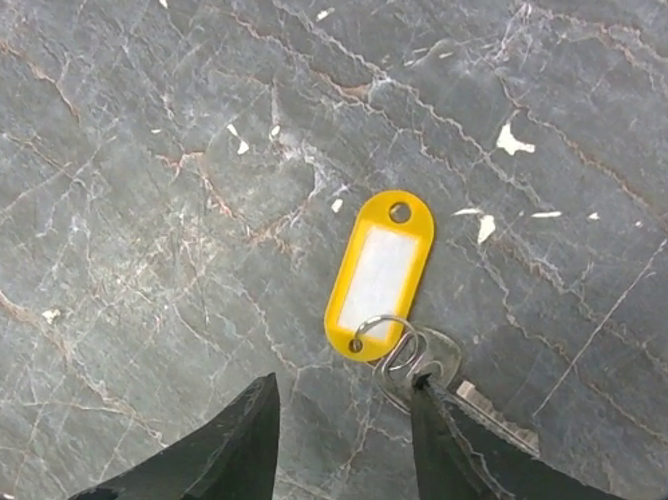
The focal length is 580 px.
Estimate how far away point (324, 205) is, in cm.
16.4
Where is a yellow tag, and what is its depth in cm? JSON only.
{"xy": [379, 274], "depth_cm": 16.2}
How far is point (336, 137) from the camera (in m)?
0.163
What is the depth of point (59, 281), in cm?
16.7
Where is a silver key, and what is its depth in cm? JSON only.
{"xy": [442, 362], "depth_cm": 16.4}
